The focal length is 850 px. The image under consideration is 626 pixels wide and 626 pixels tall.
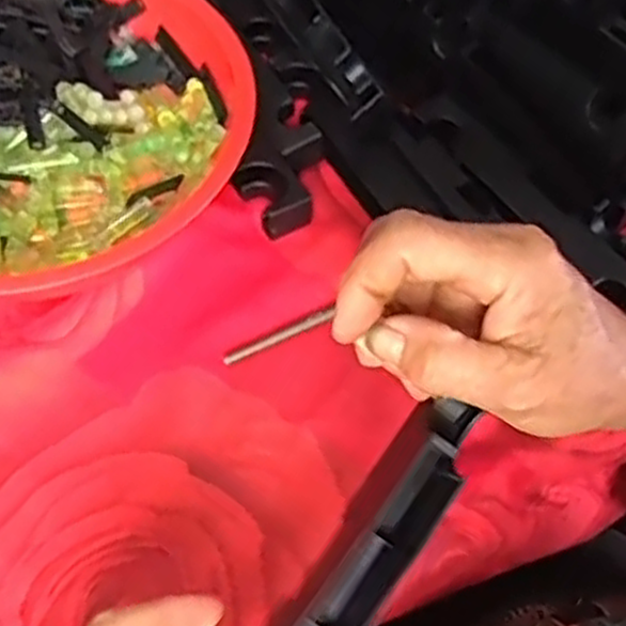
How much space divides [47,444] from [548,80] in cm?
37.2

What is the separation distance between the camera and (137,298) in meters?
0.498

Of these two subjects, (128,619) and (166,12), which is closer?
(128,619)

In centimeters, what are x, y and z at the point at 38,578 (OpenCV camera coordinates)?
(-13.3, 12.9, 40.2)

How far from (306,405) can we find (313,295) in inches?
2.68

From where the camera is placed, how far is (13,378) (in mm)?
463

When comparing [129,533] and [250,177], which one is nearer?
[129,533]

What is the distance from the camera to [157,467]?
438mm

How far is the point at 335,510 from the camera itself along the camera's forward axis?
1.381 feet

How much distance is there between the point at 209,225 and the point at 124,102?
87mm

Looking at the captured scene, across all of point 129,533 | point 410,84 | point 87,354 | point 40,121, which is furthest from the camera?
point 410,84

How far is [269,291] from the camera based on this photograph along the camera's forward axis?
0.499 metres

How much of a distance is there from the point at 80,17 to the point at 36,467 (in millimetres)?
280

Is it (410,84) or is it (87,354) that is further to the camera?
(410,84)

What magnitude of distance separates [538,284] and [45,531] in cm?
27.6

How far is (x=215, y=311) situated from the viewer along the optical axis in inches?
19.53

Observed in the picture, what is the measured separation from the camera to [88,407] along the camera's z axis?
457 millimetres

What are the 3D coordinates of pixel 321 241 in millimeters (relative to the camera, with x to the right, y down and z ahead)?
(5, -41, 517)

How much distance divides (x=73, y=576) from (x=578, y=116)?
1.287 feet

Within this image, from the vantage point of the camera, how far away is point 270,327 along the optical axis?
0.483 metres

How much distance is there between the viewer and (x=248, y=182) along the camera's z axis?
0.540 meters

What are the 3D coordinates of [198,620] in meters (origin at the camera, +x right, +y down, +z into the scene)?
(-0.042, 0.113, 0.302)

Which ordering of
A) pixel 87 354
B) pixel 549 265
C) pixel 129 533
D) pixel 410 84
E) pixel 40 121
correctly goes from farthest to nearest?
pixel 410 84
pixel 40 121
pixel 87 354
pixel 129 533
pixel 549 265
